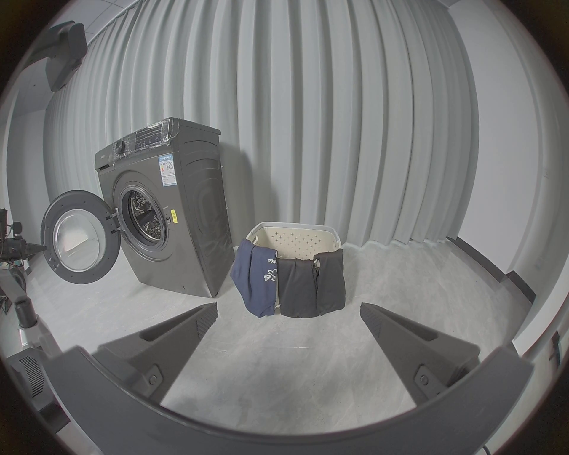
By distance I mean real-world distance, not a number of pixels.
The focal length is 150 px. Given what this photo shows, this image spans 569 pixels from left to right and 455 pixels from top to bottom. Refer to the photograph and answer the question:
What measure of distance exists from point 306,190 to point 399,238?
37.51 inches

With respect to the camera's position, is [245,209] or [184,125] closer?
[184,125]

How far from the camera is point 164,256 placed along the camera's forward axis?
0.61 m

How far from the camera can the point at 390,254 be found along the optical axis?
107.9 cm

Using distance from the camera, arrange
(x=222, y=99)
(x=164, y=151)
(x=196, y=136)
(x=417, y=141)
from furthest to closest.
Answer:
1. (x=417, y=141)
2. (x=222, y=99)
3. (x=196, y=136)
4. (x=164, y=151)

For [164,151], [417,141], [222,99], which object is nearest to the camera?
[164,151]

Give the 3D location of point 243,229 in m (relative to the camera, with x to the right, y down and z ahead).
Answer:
(-0.321, 0.014, 1.168)

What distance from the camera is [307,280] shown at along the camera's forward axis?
53.2 cm

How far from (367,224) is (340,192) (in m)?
0.33

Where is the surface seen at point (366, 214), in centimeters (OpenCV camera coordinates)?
(59.6, -9.5, 105.6)

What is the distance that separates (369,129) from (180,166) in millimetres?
1084

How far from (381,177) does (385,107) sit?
50.4cm

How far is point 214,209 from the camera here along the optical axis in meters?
0.75

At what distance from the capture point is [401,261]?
98.5 centimetres

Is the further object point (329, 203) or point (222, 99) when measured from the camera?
point (329, 203)

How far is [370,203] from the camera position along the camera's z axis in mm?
1009

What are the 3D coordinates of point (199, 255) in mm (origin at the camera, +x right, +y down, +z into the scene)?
(-370, 122, 617)

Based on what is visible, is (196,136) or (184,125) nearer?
(184,125)

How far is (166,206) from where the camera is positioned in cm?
50.8

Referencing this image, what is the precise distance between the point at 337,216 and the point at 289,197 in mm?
380

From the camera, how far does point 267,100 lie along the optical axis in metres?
0.80

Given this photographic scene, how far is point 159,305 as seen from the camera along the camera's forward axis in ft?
2.12

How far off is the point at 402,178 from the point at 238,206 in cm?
121.0
